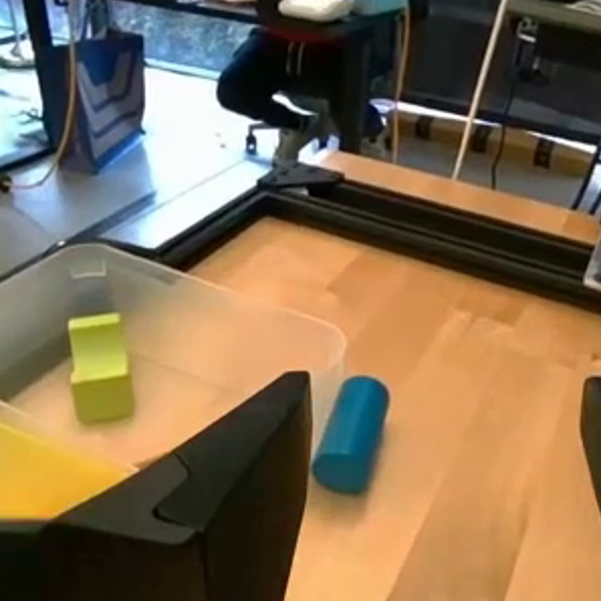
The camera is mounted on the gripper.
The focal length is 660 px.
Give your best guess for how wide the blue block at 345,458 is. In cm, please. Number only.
2.9
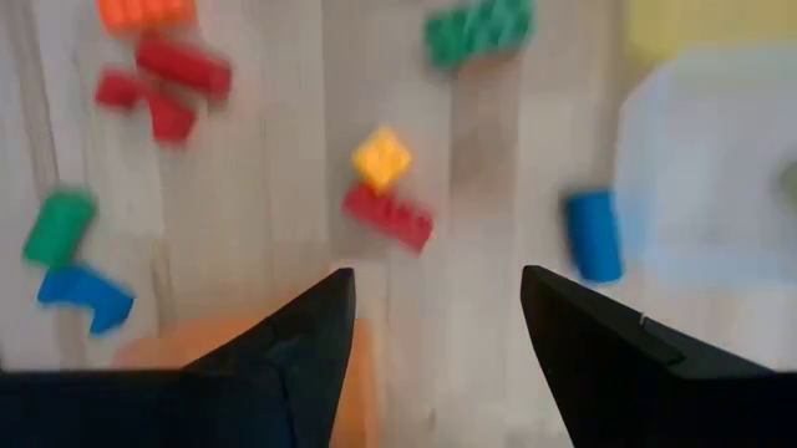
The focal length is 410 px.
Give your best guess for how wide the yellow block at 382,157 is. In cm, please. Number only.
3.7
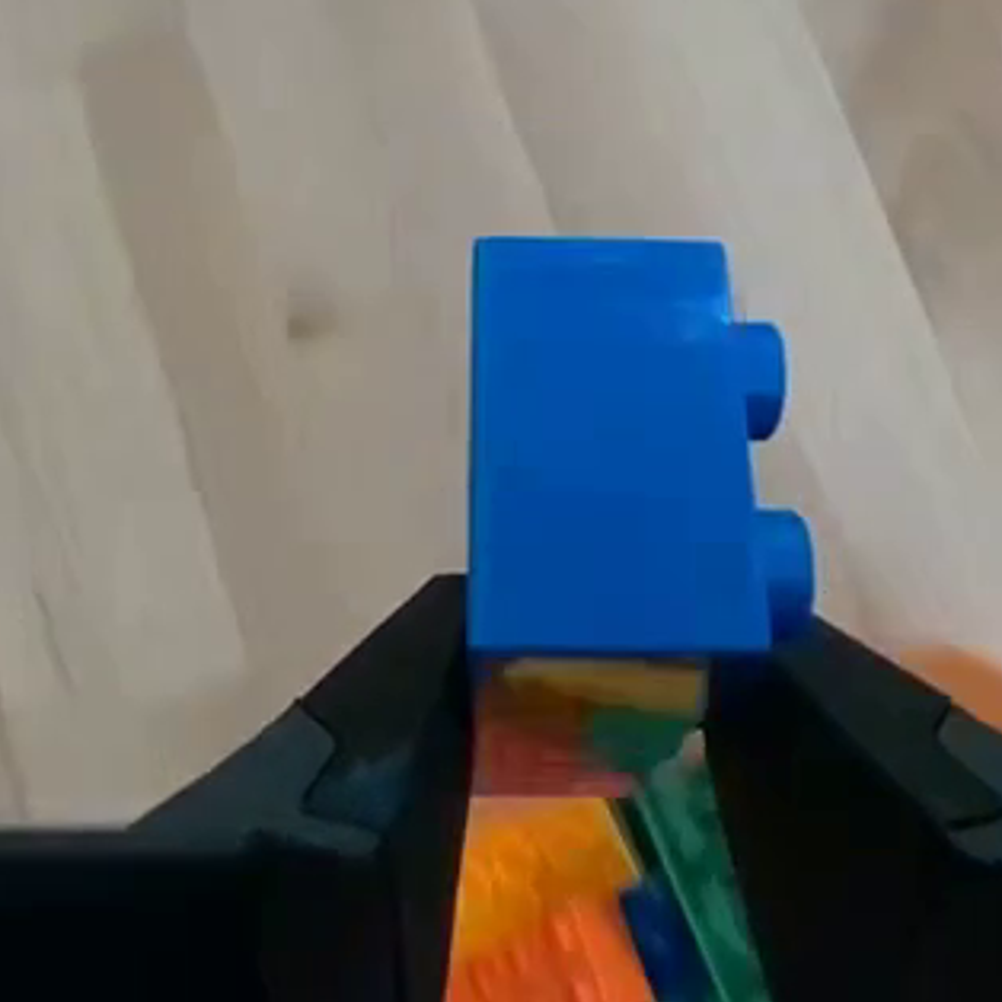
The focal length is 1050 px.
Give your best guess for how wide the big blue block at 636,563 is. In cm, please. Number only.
1.9
